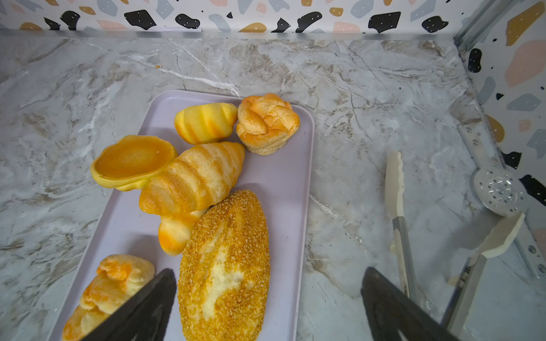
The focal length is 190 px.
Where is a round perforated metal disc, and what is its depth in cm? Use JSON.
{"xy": [493, 185], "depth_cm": 26.3}
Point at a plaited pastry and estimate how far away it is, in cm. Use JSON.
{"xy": [268, 124], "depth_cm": 26.4}
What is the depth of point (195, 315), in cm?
18.2
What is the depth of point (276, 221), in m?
0.256
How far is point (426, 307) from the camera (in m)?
0.223
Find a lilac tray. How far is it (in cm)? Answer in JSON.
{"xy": [275, 175], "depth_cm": 27.8}
